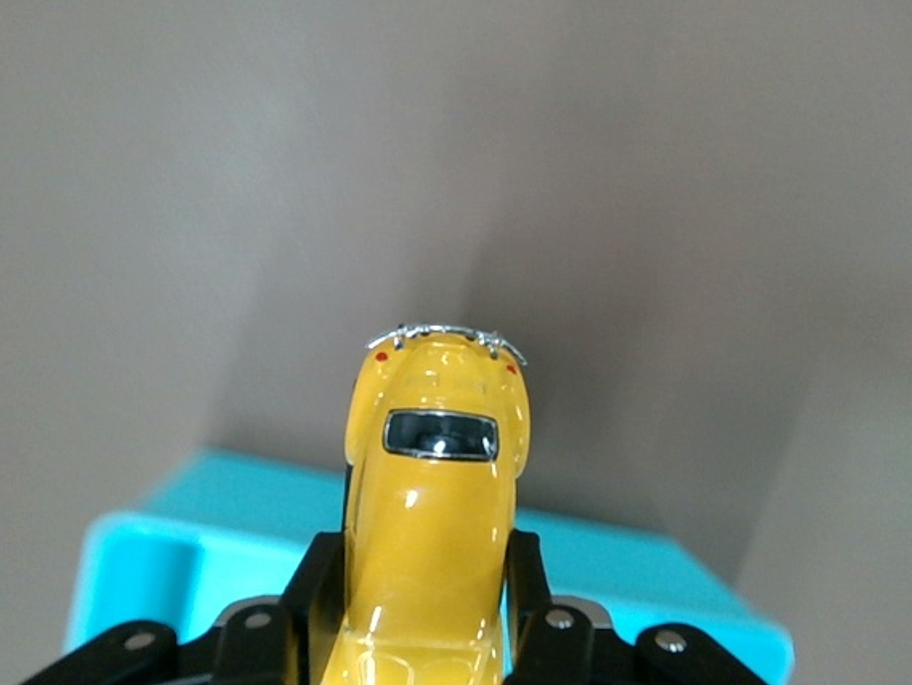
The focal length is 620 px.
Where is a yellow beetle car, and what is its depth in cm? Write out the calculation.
Pixel: (438, 417)
Opposite edges: (345, 513), (511, 529)
Size in the image = sqrt((511 - 345)**2 + (529 - 513)**2) = 167 px
True size ~ 4.1 cm
Depth = focal length * true size / size in the image = 620 * 4.1 / 167 = 15.2 cm
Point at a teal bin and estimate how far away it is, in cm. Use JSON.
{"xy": [221, 535], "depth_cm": 24.1}
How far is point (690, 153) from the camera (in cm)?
34.9
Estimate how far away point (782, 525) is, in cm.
40.1
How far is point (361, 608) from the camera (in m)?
0.14
